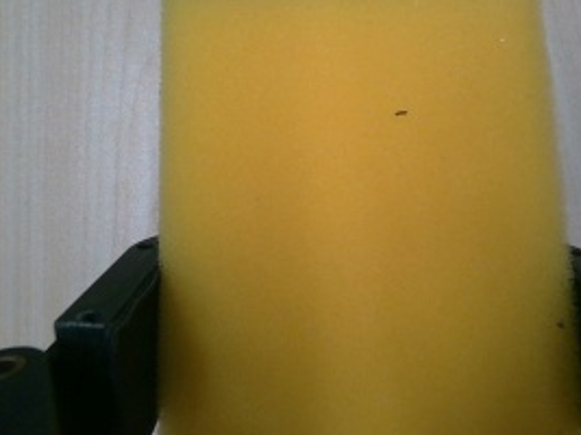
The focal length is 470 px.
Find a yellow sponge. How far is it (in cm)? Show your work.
Position in the image: (368, 340)
Edge pixels: (162, 229), (562, 229)
Size in the image = 562 - 162 = 400 px
True size ~ 6.6 cm
Depth = focal length * true size / size in the image = 470 * 6.6 / 400 = 7.8 cm
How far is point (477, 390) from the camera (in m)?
0.074
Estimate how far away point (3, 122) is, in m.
0.143
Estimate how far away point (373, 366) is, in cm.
7.5
